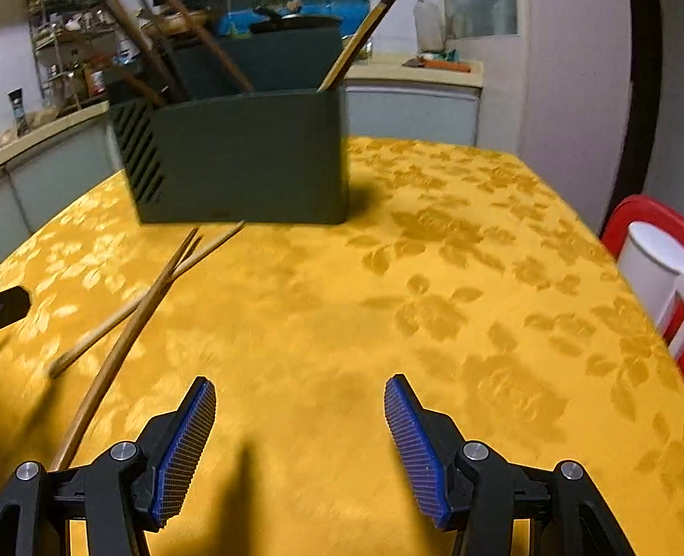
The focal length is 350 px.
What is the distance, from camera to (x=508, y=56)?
62.4 centimetres

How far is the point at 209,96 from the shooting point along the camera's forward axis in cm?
26.8

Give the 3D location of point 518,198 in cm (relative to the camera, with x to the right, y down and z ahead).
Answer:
(20.4, -9.2, 35.7)

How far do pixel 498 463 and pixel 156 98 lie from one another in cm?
31.5

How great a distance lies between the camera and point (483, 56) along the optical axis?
78.0cm

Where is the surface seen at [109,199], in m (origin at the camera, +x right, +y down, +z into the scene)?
(-0.305, -0.110, 0.380)

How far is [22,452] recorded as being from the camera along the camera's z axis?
0.358 feet

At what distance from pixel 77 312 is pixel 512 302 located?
1.016 feet

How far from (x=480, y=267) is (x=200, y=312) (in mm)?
199

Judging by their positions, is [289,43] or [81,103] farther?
[81,103]

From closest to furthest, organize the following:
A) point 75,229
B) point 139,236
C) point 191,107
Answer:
1. point 191,107
2. point 139,236
3. point 75,229

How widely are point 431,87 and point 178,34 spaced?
0.873 meters

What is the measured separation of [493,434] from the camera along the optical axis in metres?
0.140

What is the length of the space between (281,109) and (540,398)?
0.250 metres

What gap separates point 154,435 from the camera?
0.256 ft

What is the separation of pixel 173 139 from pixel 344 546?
0.301 metres

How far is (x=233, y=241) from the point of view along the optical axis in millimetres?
275

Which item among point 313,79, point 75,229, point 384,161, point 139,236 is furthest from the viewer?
point 384,161

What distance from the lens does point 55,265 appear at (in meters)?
0.256

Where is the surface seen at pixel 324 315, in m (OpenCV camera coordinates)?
(-0.010, 0.022, 0.206)

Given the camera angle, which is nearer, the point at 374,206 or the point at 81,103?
the point at 374,206

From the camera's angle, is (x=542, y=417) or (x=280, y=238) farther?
(x=280, y=238)

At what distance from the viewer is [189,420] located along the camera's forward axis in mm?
88
